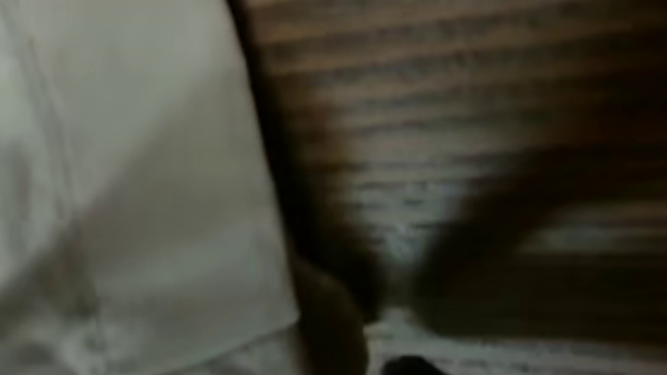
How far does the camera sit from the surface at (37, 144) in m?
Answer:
0.099m
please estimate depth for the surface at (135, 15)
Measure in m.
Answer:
0.091m
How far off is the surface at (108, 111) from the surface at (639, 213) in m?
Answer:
0.063m
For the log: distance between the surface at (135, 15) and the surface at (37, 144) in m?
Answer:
0.024m
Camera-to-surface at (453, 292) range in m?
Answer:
0.107m
